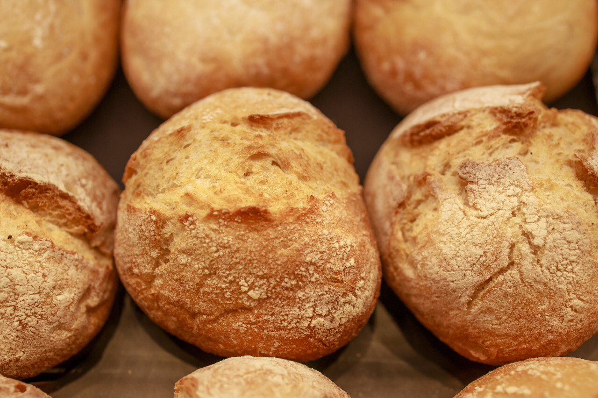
Question: I'm about to grab the round bread bun located at (248, 229). How wide is it?
Answer: 0.095 m

